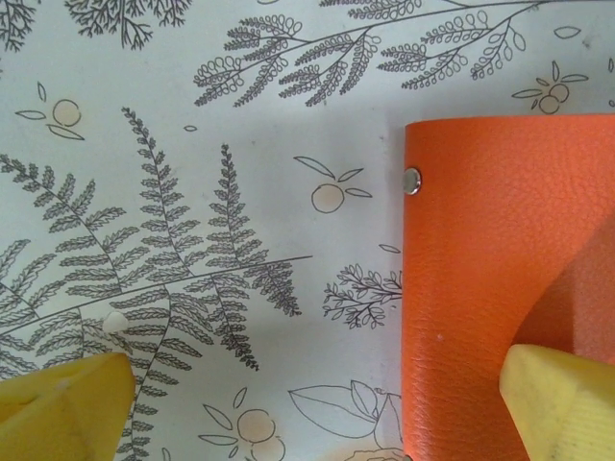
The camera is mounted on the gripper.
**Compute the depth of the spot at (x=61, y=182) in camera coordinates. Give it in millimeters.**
about 101 mm

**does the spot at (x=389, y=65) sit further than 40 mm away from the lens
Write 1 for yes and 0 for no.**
1

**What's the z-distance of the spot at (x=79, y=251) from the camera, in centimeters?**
about 10.2 cm

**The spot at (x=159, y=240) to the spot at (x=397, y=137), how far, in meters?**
about 0.070 m

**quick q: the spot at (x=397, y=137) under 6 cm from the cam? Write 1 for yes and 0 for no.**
0

